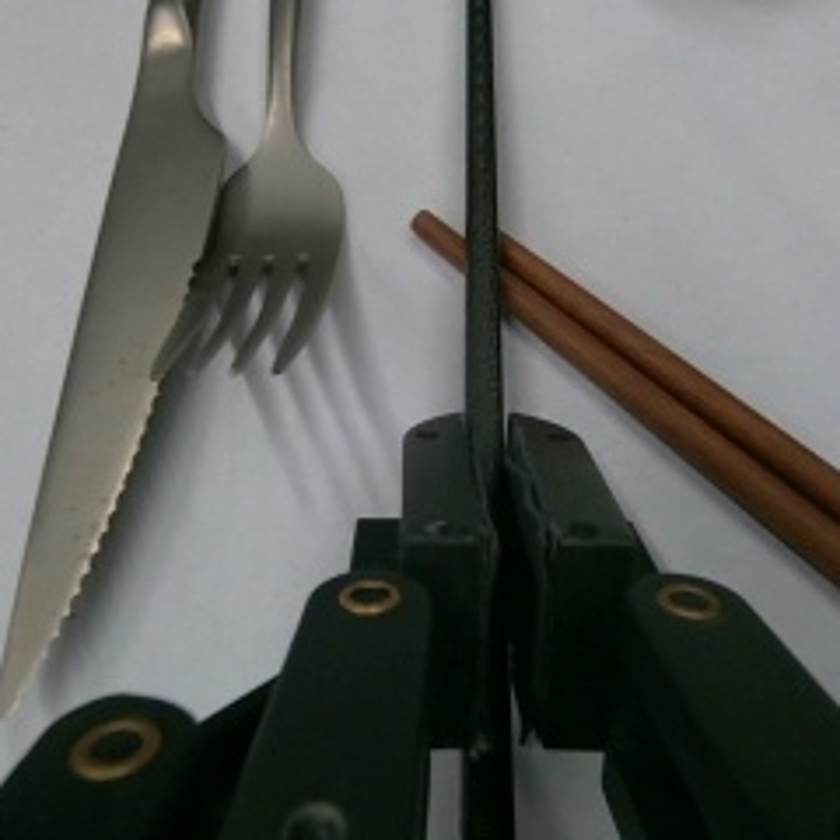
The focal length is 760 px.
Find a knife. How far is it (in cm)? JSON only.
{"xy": [169, 162], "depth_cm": 13.2}
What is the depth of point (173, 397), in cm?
12.0
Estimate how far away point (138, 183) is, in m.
0.130
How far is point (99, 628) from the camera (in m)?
0.106
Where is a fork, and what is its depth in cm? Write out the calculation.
Position in the image: (271, 250)
Opposite edges: (226, 187), (343, 225)
Apparent size = √((343 - 226)² + (225 - 187)²) = 123 px
Real size ≈ 2.1 cm
Distance = focal length × real size / apparent size = 760 × 2.1 / 123 = 13.0 cm
